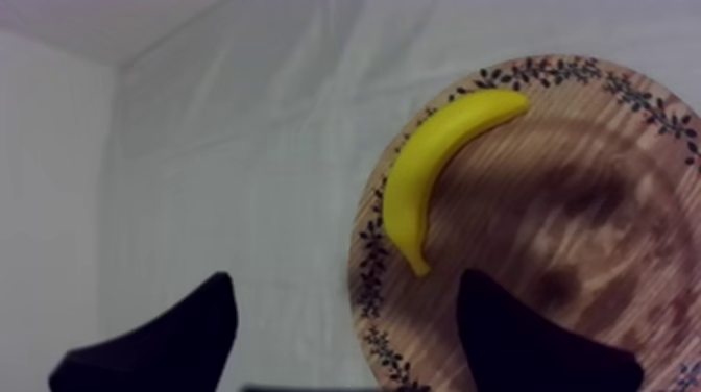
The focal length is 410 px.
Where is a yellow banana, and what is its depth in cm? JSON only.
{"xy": [438, 167], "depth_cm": 28.0}
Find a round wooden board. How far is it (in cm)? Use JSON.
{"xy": [584, 219], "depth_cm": 25.0}
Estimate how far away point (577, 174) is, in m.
0.26
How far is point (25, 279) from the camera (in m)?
0.51
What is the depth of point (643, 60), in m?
0.24
